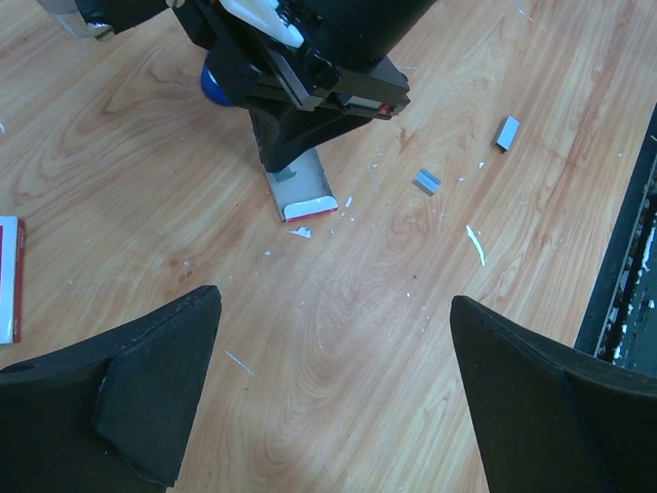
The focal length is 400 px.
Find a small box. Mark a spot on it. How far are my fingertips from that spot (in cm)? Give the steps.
Where the fingertips would meet: at (332, 300), depth ≈ 14.9 cm
Small box: at (12, 228), depth ≈ 21.5 cm
Ahead = object depth − fingertip depth = 21.5 − 14.9 = 6.6 cm
Right of the fingertips ≈ -17.4 cm
Down from the fingertips ≈ -3.0 cm
Straight-line distance = √(ahead² + right² + down²) = √(6.6² + (-17.4)² + (-3.0)²) = 18.8 cm
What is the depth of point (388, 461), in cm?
25.2
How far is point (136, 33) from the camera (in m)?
0.277
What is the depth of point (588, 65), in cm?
40.7
